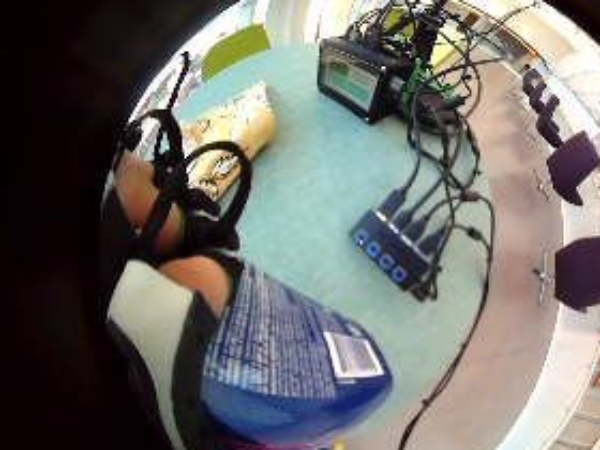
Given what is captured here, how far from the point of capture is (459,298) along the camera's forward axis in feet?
0.472

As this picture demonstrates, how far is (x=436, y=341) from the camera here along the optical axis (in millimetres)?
139

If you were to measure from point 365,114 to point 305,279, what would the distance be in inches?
9.17

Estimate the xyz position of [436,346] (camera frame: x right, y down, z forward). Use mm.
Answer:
(156, 159, 137)

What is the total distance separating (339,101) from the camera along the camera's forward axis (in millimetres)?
236

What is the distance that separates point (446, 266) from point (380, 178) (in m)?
0.145

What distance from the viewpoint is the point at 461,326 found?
0.438 feet

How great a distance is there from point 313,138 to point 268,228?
0.134 m

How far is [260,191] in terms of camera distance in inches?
8.90

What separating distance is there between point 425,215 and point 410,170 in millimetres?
92

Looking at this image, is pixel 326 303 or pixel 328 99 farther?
pixel 328 99

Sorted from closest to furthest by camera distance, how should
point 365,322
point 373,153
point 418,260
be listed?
1. point 418,260
2. point 365,322
3. point 373,153

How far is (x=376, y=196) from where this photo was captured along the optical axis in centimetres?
19.6

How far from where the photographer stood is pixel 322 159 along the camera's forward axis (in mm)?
220

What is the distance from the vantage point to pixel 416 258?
0.438 ft

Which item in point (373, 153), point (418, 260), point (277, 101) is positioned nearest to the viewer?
point (418, 260)

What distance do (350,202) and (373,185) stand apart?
0.038 m

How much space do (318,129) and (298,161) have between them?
6.0 centimetres

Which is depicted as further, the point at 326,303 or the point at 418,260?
the point at 326,303

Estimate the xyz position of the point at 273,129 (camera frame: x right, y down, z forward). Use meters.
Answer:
(-0.047, -0.125, 0.221)

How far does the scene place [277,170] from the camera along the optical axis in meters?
0.229

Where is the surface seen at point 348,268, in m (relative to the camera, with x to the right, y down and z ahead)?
(0.051, 0.048, 0.183)
